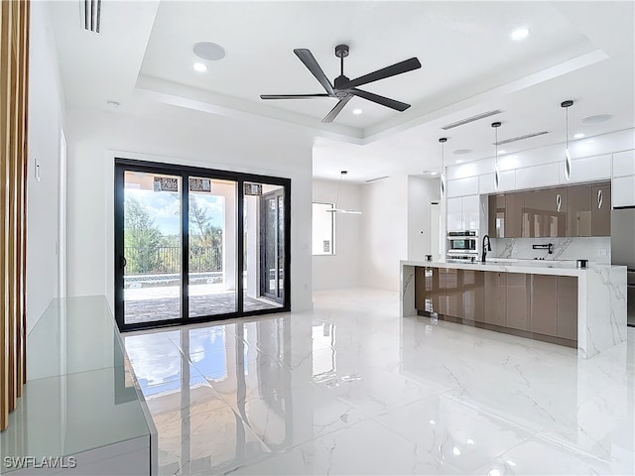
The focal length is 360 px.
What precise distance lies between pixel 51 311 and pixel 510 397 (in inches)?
139

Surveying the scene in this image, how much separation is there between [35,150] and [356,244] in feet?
29.6

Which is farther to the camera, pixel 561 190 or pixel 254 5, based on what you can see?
pixel 561 190

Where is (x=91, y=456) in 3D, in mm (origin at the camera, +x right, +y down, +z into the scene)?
(-501, 486, 795)

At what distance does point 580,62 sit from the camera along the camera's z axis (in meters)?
3.49

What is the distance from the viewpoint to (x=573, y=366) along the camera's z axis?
11.9 ft

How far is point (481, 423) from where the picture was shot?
2.44 metres

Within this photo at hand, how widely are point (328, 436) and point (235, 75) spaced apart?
3814 mm

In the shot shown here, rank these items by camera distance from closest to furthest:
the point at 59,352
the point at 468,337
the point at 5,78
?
the point at 5,78, the point at 59,352, the point at 468,337

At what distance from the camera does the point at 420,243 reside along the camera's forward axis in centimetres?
955

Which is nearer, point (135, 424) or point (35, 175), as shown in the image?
point (135, 424)

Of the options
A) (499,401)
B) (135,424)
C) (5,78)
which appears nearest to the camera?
(135,424)

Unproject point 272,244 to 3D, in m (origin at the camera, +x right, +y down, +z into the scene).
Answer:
(-0.82, 0.12, 6.49)

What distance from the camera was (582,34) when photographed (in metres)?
3.13

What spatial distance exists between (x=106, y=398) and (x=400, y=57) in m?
3.87

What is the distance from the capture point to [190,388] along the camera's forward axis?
10.1ft

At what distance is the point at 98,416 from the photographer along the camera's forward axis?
3.18 ft

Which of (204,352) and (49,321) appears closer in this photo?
(49,321)

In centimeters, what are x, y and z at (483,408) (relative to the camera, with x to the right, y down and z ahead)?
(124, 127, 267)

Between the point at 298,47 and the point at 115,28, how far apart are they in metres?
1.59

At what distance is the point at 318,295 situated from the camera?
8.80 m

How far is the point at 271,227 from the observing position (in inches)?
256

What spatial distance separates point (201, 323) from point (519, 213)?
20.0ft
